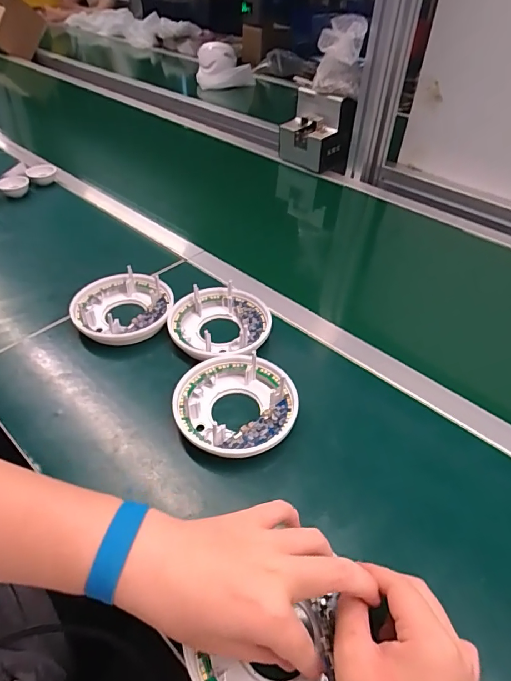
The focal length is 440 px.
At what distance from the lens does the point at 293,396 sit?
0.47m

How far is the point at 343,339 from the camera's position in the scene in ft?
1.87

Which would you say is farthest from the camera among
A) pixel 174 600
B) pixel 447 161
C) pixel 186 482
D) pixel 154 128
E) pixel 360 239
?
pixel 154 128

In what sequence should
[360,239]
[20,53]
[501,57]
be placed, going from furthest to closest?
[20,53] → [360,239] → [501,57]

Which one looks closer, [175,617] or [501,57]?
[175,617]

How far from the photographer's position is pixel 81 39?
6.145 ft

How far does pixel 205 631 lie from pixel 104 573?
73mm

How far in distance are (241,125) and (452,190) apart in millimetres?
565

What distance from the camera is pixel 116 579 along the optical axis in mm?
274

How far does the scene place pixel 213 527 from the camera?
0.31 meters

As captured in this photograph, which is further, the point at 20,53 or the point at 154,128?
the point at 20,53

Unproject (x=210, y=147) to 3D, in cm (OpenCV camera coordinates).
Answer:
(-12.0, -51.8, 116.9)

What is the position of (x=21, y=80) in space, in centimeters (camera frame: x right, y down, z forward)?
(-80.8, -89.8, 150.6)

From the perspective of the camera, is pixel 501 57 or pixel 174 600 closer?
pixel 174 600

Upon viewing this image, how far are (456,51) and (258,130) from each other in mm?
469

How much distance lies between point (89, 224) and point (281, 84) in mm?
1005

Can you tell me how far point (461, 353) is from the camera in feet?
3.64

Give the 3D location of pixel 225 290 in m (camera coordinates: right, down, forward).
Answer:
(-0.042, -0.069, 0.602)

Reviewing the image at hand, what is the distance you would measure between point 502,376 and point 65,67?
156.4 cm

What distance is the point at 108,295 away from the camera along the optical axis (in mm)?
609

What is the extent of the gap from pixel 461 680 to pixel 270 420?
254mm

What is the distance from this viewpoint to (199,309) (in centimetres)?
58.8

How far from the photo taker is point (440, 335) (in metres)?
1.12
